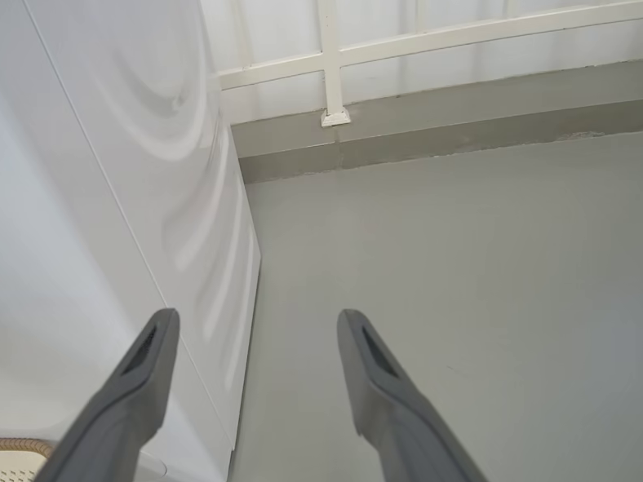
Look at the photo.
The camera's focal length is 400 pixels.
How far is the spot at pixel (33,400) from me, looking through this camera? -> 301mm
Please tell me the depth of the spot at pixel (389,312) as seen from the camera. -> 605mm
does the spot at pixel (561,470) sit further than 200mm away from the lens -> yes
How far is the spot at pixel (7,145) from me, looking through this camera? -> 168mm
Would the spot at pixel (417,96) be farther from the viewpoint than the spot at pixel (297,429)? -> yes
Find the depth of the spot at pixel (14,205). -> 187mm
